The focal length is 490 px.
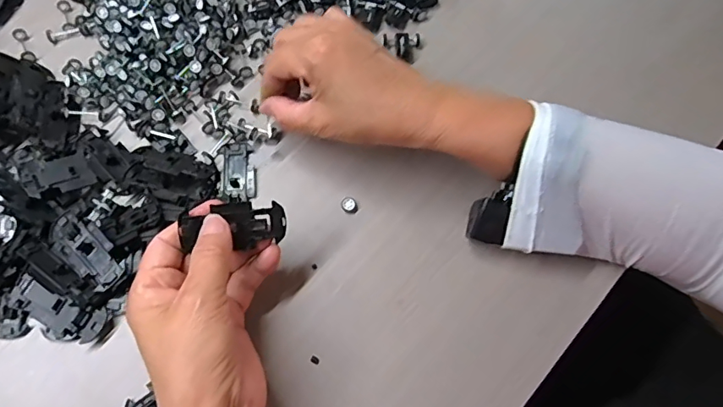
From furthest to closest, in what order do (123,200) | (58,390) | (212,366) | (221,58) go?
(221,58)
(123,200)
(58,390)
(212,366)

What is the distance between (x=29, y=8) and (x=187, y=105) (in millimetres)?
183

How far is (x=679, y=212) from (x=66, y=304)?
393mm

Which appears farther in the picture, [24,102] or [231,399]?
[24,102]

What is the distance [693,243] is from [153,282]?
1.074 ft

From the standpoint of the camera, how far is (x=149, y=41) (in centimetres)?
38.2

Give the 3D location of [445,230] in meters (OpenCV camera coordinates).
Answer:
(0.061, 0.020, 0.366)

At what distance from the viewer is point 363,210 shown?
367mm

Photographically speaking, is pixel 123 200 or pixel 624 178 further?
pixel 123 200

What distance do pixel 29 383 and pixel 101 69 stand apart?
234 mm

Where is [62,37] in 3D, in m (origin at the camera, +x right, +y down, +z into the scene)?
(-0.256, -0.142, 0.408)

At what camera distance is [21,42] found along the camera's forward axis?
401 mm

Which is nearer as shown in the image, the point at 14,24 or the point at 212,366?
the point at 212,366

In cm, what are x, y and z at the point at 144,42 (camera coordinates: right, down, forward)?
(-17.4, -12.8, 38.5)

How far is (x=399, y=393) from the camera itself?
0.324 metres

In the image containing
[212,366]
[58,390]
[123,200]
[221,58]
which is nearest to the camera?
[212,366]

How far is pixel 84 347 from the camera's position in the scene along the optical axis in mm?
316

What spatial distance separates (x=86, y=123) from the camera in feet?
1.240

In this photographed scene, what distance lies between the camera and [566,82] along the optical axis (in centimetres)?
93.6

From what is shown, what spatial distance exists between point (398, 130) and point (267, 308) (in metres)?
0.150

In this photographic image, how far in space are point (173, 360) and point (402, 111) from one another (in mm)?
197

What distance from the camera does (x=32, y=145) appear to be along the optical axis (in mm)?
352

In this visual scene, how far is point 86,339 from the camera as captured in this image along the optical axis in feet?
1.027
